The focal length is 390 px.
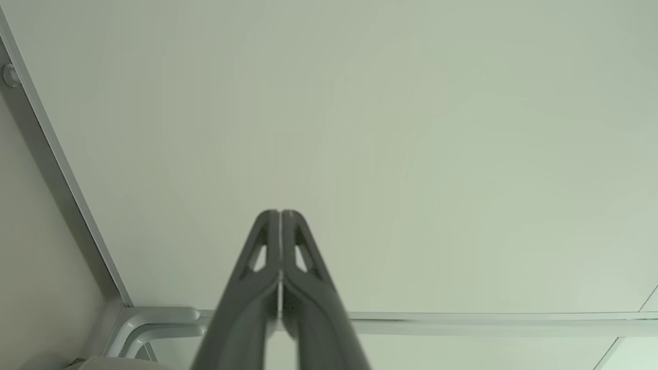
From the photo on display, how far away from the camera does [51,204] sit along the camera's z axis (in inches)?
26.98

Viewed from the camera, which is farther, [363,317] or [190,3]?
[363,317]

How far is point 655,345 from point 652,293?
190 mm

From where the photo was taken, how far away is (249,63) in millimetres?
553

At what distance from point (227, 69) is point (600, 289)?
840 millimetres

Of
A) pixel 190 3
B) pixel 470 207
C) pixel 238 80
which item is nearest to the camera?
pixel 190 3

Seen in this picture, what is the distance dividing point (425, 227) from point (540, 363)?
53.7 centimetres

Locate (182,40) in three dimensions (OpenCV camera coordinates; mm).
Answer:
(-207, -207, 528)

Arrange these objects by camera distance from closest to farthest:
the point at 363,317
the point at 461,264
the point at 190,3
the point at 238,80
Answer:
1. the point at 190,3
2. the point at 238,80
3. the point at 461,264
4. the point at 363,317

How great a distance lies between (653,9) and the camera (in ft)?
1.731

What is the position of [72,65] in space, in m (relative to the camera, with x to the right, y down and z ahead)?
(-0.386, -0.184, 0.533)

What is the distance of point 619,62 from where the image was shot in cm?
56.8

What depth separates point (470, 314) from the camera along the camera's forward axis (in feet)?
2.910

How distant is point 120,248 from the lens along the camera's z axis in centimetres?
74.8

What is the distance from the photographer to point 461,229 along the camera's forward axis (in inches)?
29.22

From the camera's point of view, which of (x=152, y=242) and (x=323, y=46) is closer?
(x=323, y=46)

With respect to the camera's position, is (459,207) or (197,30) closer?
(197,30)

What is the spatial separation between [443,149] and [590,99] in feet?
0.665

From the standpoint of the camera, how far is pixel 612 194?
2.282 feet

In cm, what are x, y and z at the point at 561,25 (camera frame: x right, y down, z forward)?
(29.3, -20.3, 53.7)

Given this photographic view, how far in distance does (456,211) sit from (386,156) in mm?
174

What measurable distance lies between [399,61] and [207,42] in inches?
10.64

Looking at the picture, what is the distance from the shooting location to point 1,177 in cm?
56.3
